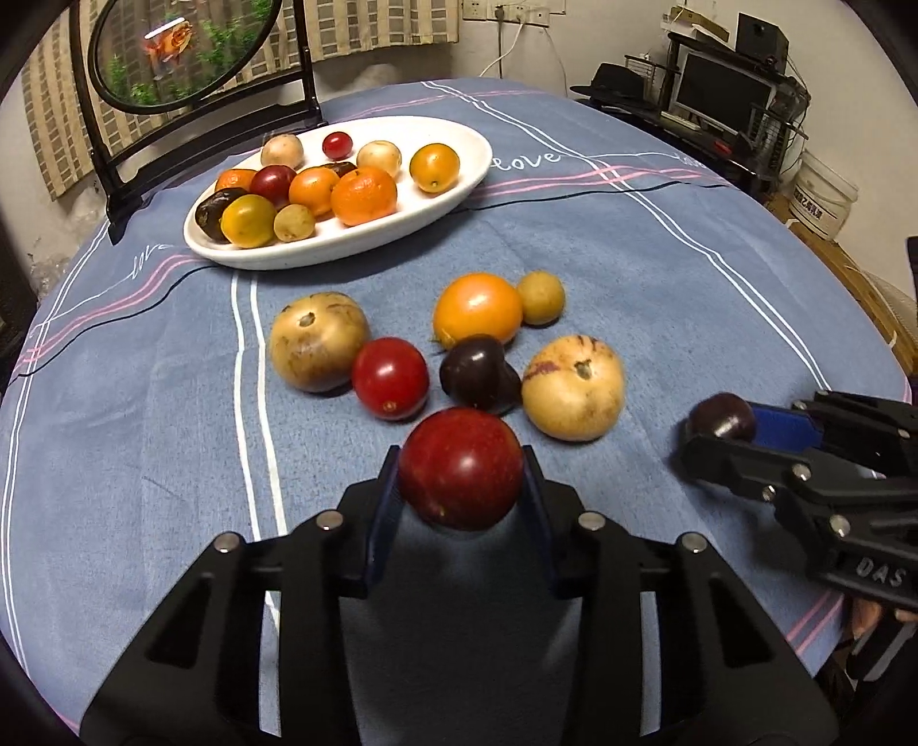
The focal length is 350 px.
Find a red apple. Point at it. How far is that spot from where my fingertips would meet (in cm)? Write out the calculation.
Where the fingertips would meet: pixel (458, 456), depth ≈ 13.1 cm
Red apple: pixel (460, 462), depth ≈ 9.2 cm
Forward = object depth − fingertip depth = 9.2 − 13.1 = -3.9 cm
Right of the fingertips ≈ 0.1 cm
Down from the fingertips ≈ -0.8 cm
Total distance = √(forward² + right² + down²) = √((-3.9)² + 0.1² + (-0.8)²) = 4.0 cm
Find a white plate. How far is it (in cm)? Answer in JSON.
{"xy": [333, 239], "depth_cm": 16.3}
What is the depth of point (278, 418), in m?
0.139
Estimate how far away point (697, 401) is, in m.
0.141
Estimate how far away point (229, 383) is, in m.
0.149
